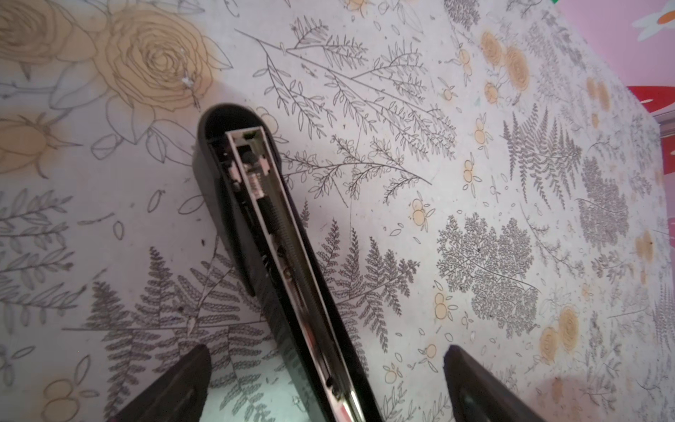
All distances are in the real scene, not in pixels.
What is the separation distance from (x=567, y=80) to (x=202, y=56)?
15.03 inches

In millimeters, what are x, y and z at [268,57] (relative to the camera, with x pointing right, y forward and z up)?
(-35, 123, 72)

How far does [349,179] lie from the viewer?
5.41 inches

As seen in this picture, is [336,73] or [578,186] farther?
[578,186]

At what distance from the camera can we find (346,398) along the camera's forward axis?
0.093 metres

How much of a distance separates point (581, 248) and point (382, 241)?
0.879 ft

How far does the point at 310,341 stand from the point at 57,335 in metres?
0.086

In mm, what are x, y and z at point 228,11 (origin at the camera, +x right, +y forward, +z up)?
(-52, 116, 89)

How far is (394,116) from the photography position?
159 mm

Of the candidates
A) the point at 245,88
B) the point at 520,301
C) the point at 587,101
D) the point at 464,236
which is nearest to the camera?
the point at 245,88

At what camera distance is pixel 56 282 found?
0.253ft

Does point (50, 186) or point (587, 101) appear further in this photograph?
point (587, 101)

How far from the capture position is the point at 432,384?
15.0cm

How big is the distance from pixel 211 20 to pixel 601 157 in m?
0.445

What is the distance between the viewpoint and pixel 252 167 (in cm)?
8.5

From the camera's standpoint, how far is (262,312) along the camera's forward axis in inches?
4.22

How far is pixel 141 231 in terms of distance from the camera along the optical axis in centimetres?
9.0

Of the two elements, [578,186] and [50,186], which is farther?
[578,186]

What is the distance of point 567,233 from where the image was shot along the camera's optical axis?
0.839ft

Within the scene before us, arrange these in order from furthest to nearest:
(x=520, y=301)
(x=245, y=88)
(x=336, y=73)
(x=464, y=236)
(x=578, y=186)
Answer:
1. (x=578, y=186)
2. (x=520, y=301)
3. (x=464, y=236)
4. (x=336, y=73)
5. (x=245, y=88)

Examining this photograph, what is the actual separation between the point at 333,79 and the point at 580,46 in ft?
1.229

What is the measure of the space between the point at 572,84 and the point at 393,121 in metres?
0.290

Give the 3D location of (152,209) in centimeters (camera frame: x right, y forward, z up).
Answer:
(-7.4, 9.3, 0.1)
